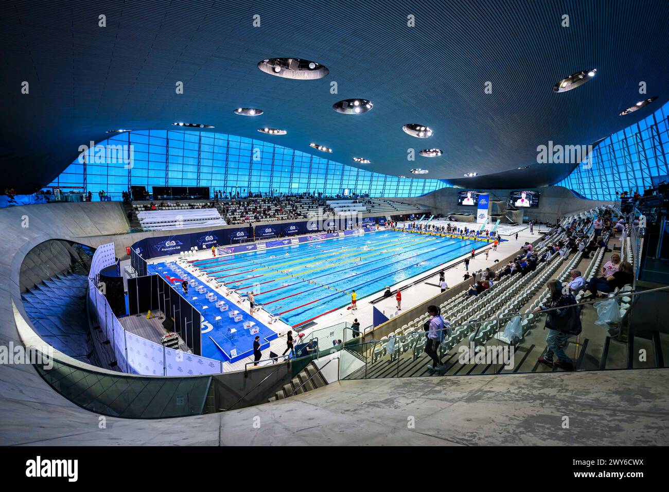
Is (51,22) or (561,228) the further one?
(561,228)

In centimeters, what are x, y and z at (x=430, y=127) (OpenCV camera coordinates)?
(572, -703, 1803)

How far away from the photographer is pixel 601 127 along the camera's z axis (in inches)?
686

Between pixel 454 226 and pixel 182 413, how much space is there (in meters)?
44.8

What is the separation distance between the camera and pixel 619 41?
823 centimetres

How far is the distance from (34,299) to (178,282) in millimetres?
9649

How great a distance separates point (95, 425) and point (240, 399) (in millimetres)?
4714

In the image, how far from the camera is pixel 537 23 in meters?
7.65

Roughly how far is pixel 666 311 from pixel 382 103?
1362 cm

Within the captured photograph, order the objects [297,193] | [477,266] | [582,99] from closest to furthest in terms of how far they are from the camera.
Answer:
[582,99], [477,266], [297,193]

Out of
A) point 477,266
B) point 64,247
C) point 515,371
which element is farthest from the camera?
point 477,266

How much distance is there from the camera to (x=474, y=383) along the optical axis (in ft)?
13.8

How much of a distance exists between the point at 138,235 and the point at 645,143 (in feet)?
132

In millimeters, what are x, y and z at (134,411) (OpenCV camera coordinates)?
(-2891, 2392, 4398)

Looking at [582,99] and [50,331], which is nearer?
[50,331]

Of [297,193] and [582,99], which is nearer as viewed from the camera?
[582,99]

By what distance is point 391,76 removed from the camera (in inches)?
456

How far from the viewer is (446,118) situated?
1611 cm

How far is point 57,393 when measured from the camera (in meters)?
3.87

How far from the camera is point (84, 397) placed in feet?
13.5

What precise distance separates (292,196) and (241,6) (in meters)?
39.1

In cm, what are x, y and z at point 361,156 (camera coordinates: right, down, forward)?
(273, -908, 3075)

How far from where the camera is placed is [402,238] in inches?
1500
